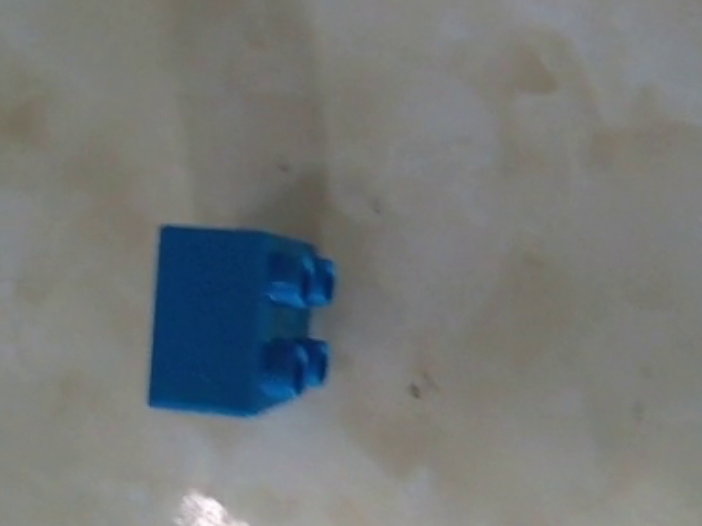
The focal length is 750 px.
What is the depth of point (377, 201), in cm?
15.3
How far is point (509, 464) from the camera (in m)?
0.150
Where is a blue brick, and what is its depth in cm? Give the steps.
Location: (235, 322)
Edges: (236, 414), (249, 231)
Span in the image = √((249 − 236)² + (414 − 231)²) = 183 px
Physical span ≈ 3.1 cm
Depth = focal length × physical span ÷ span in the image = 750 × 3.1 ÷ 183 = 12.7 cm
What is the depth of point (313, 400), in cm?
15.5
